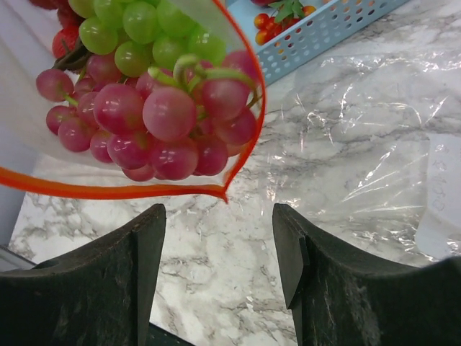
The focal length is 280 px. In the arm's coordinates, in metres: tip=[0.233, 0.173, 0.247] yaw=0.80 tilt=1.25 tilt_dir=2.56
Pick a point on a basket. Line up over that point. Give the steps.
Basket: pixel (340, 18)
Going straight down, the gripper lands at: (315, 241)
Gap right in the picture ≈ 0.070 m
Gap up in the picture ≈ 0.260 m
Picture right, in the arm's axes = (cos(yaw), sin(yaw)) = (cos(0.80), sin(0.80)) = (0.697, 0.717)
Picture up, in the arm's axes = (-sin(yaw), cos(yaw)) = (-0.717, 0.697)
Move = gap right × picture right + gap up × picture up = 0.070 × (0.697, 0.717) + 0.260 × (-0.717, 0.697) = (-0.138, 0.231) m
New position = tip + move = (0.233, 0.173) + (-0.138, 0.231) = (0.095, 0.404) m
Length of the move = √((-0.138)² + 0.231²) = 0.269 m
Lined up to begin with (within 0.02 m)? 0.269 ≥ 0.02, so no
